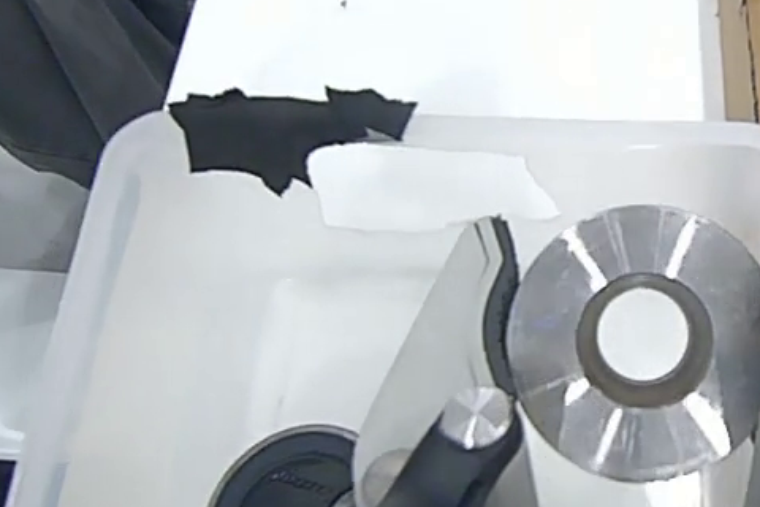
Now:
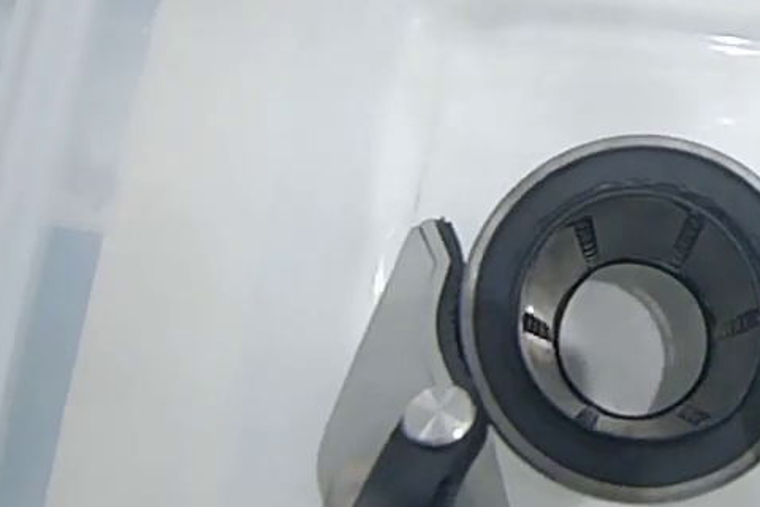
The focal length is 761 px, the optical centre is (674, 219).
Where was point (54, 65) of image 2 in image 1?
[71, 349]
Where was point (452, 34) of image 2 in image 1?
[300, 293]
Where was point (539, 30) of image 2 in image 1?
[356, 286]
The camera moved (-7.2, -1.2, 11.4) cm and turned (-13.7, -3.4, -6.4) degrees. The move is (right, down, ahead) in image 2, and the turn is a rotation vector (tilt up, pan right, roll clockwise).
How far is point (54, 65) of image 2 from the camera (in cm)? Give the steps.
In image 1: (71, 349)
Lens distortion: too large to triangulate
Depth ≈ 8.2 cm
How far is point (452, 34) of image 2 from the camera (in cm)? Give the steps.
In image 1: (300, 293)
Lens distortion: small
Corrected for the turn = (300, 293) rotated by (13.7, 3.4, 6.4) degrees = (355, 72)
Shift in x = 355 - 452 = -97 px
Pixels from centre = 355 - 674 = -319 px
Depth = (focal length · move right - pixels from centre · move ahead) / shift = (761 · (-7.2) - (-319) · 11.4) / (-97) = (-5479.2 - (-3636.6)) / (-97) = -1842.6 / (-97) = 19.0 cm
